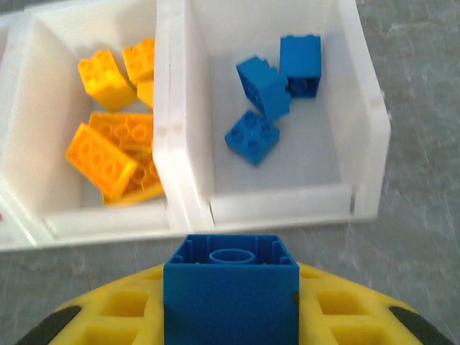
What's the actual width across the yellow brick at x=93, y=154? Give it in m. Use a full sentence.
The real width of the yellow brick at x=93, y=154 is roughly 0.03 m.
Which lies at a shorter distance from the camera: the blue lego at x=231, y=285 or the yellow brick at x=93, y=154? Use a full sentence.
Between the yellow brick at x=93, y=154 and the blue lego at x=231, y=285, the nearer to the camera turns out to be the blue lego.
The yellow brick at x=93, y=154 from the blue lego at x=231, y=285, distance? Give it in m. Use a full sentence.
The distance from the yellow brick at x=93, y=154 to the blue lego at x=231, y=285 is 0.19 m.
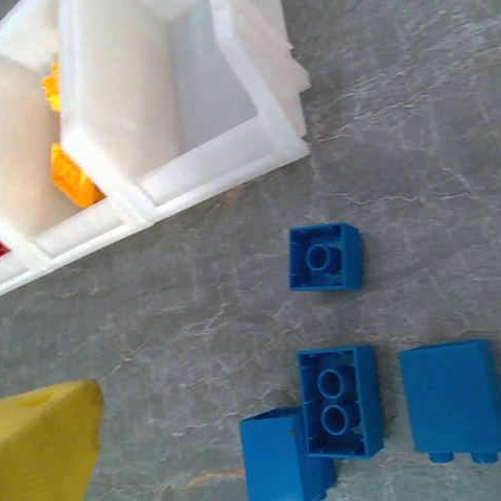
What's the actual width across the blue brick at x=326, y=251? Give it in m. Use a full sentence.
The real width of the blue brick at x=326, y=251 is roughly 0.04 m.
Which lies at a shorter distance from the camera: the blue lego at x=457, y=409 or the blue brick at x=326, y=251? Use a full sentence.
Between the blue brick at x=326, y=251 and the blue lego at x=457, y=409, the nearer to the camera turns out to be the blue lego.
The blue lego at x=457, y=409 from the blue brick at x=326, y=251, distance? Give it in m. Use a full sentence.
The distance from the blue lego at x=457, y=409 to the blue brick at x=326, y=251 is 0.09 m.
